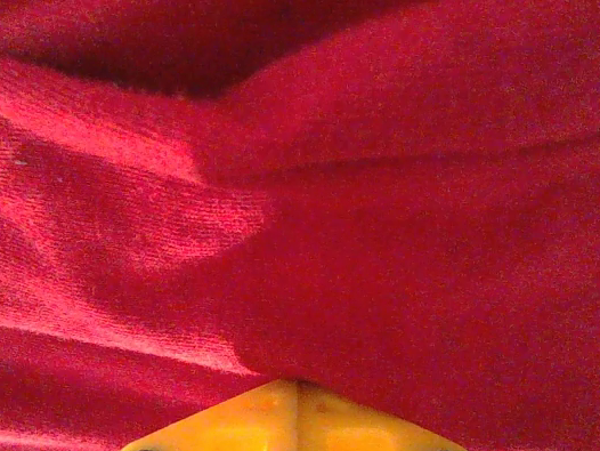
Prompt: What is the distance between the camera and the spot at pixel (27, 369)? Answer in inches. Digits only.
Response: 4.0

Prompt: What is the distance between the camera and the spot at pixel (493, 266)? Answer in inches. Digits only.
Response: 3.3

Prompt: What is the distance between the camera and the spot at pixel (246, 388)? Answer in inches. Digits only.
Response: 3.9

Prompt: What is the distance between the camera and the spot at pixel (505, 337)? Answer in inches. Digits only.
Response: 3.5

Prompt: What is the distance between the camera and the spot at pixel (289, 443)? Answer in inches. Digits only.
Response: 2.6

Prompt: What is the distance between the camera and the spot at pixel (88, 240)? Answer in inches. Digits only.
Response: 3.3

